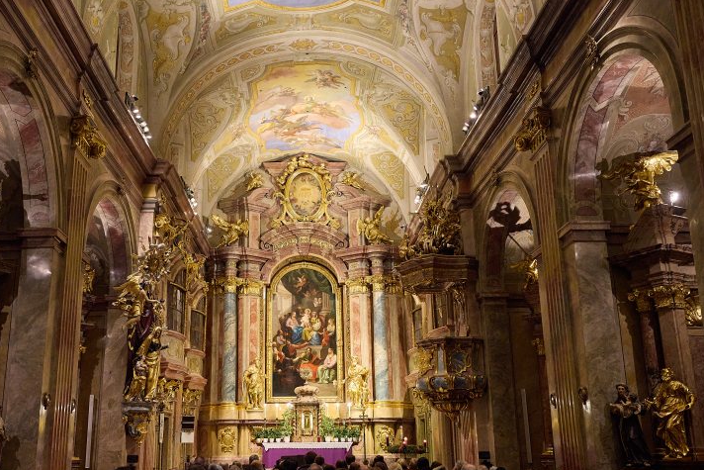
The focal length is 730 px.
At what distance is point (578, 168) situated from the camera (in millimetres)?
11112

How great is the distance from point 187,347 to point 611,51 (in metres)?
13.5

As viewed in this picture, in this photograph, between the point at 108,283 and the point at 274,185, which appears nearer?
the point at 108,283

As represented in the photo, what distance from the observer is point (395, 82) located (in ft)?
62.3

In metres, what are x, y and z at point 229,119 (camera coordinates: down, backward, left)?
(-3.30, -20.71, 3.48)

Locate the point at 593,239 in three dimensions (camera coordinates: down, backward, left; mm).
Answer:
(75, -10896, -3537)

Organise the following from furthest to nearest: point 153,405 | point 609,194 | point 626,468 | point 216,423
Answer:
point 216,423 → point 153,405 → point 609,194 → point 626,468

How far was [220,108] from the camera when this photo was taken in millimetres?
20116

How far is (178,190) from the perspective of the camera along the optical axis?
17630mm

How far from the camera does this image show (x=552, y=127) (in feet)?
37.6

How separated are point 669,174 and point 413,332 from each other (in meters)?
10.4

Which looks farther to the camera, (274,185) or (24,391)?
(274,185)

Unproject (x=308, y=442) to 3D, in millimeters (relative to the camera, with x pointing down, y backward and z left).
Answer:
(5656, -19737, 1174)

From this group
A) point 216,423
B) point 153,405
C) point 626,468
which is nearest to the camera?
point 626,468

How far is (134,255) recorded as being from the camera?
587 inches

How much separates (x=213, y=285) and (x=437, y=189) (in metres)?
8.77

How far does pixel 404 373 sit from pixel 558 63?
1355 cm

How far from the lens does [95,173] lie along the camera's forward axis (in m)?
12.5

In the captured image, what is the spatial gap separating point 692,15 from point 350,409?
17.0m

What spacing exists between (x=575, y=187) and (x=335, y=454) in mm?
11421

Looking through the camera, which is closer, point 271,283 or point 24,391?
point 24,391

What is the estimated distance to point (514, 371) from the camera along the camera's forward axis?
14916mm

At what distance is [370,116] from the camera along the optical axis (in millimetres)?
21373
